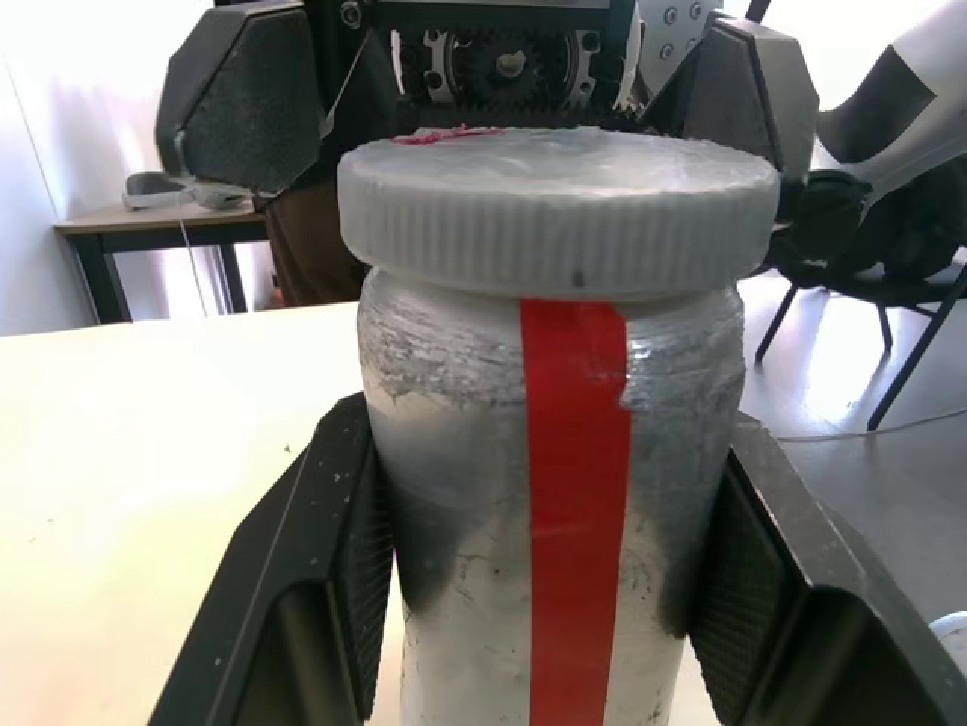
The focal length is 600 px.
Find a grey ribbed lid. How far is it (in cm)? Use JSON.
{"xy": [568, 212], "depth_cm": 5.3}
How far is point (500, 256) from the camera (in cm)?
5.5
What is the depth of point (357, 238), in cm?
6.3
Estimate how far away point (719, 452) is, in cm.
6.6
